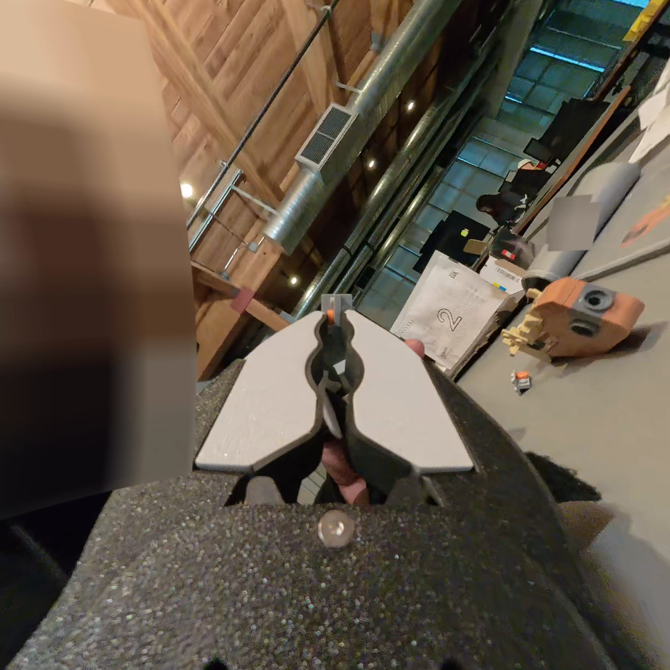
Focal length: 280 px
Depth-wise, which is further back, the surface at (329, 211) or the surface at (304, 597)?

The surface at (329, 211)

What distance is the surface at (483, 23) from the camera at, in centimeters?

486 cm

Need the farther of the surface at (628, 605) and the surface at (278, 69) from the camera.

The surface at (278, 69)

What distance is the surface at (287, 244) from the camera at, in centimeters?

311 cm

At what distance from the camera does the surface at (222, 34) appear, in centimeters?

224 cm

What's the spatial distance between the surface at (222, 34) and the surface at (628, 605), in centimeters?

343 cm

